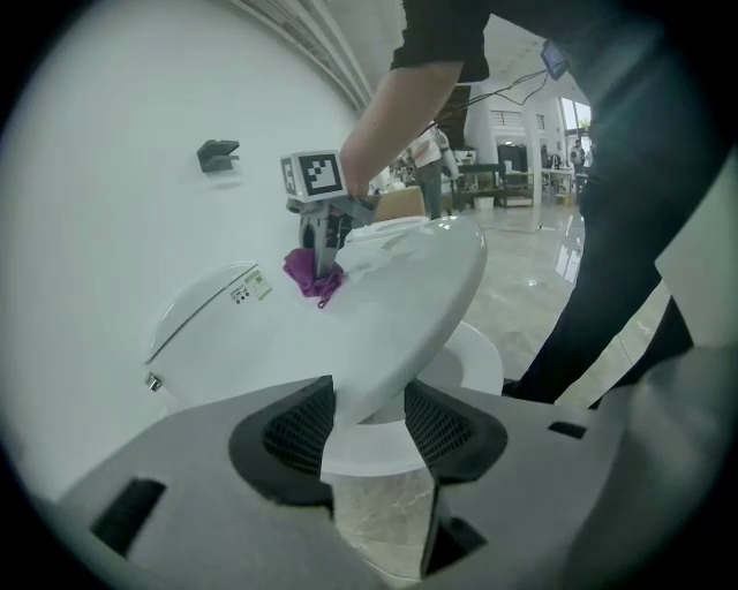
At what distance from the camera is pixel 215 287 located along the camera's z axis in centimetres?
32.7

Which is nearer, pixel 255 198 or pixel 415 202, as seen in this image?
pixel 255 198

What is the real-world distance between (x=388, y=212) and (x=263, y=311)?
1098 mm

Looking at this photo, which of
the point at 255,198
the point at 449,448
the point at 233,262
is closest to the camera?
the point at 449,448

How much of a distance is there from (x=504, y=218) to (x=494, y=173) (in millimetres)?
1162

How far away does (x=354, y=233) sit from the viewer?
40.02 inches

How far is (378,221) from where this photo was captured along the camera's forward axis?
4.103 feet

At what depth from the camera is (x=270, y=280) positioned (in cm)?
46.7

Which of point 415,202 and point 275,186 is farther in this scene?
point 415,202

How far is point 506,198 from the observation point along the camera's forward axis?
7.701ft

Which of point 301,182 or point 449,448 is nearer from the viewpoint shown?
point 449,448

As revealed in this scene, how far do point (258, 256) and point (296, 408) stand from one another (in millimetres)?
881

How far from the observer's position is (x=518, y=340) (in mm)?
641

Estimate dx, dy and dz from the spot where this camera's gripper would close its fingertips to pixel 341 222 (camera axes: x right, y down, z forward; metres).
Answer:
(-0.049, -0.168, 0.154)

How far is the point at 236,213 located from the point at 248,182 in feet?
0.649

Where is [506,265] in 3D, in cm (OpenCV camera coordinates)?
(105.5, -22.2, 110.8)

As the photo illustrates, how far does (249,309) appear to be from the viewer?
401 millimetres

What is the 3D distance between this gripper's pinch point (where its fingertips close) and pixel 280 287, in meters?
0.479

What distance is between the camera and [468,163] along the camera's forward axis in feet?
9.016

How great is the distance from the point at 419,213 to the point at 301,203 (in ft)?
3.707

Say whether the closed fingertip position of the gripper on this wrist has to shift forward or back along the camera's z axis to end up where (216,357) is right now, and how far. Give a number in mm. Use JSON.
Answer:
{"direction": "forward", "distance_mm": 178}

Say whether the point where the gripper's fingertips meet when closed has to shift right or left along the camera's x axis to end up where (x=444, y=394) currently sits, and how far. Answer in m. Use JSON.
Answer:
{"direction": "right", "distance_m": 0.027}

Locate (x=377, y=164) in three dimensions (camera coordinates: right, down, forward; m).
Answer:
(0.015, -0.206, 0.235)

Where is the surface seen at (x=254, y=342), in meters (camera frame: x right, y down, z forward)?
(-0.286, 0.122, 0.386)

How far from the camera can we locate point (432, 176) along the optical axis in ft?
5.965

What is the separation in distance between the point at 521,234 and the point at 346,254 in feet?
6.060

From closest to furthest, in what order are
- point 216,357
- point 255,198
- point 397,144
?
1. point 397,144
2. point 216,357
3. point 255,198
